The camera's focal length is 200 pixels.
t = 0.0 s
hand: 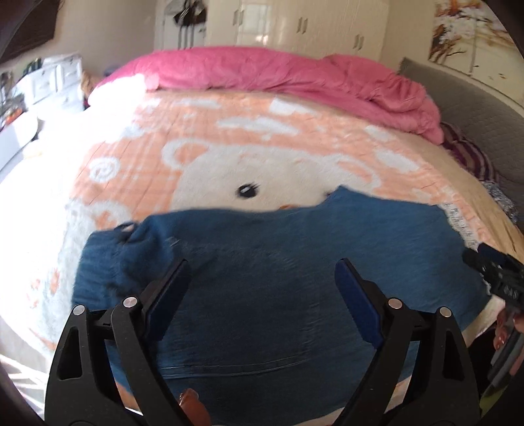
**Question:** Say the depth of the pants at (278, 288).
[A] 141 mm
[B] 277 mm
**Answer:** [A]

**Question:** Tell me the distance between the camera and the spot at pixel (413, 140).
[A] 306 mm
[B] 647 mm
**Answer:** [B]

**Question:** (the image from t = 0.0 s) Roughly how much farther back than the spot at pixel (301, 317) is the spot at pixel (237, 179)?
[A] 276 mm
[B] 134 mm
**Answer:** [B]

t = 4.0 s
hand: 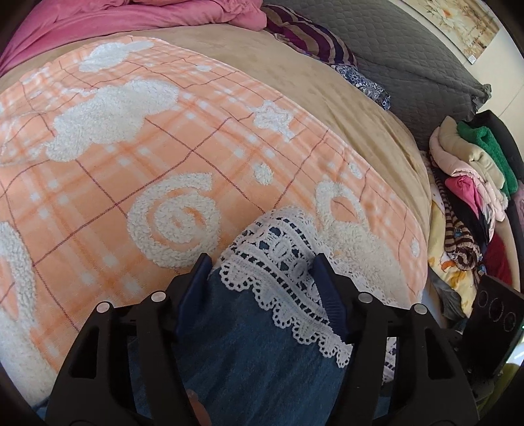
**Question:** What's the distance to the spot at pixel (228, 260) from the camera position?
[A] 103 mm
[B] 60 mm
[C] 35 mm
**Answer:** [A]

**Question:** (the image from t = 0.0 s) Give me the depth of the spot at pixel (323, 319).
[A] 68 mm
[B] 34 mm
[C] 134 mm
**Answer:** [C]

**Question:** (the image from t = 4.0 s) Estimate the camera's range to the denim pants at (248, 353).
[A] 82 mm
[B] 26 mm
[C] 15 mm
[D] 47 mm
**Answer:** [A]

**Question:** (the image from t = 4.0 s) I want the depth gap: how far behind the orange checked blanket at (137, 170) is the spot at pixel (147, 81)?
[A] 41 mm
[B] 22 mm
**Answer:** [A]

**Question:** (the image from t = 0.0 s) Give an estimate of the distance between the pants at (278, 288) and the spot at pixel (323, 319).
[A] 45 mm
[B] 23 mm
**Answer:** [A]

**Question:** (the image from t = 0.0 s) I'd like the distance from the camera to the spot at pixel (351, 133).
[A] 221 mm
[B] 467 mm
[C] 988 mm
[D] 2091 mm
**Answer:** [B]

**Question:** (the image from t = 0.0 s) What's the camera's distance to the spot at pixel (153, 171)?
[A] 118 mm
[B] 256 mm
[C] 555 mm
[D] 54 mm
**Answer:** [B]

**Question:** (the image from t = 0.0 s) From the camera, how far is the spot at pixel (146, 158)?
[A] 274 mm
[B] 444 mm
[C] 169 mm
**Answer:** [A]

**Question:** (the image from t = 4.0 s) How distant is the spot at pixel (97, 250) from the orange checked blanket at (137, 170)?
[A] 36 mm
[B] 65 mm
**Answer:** [B]

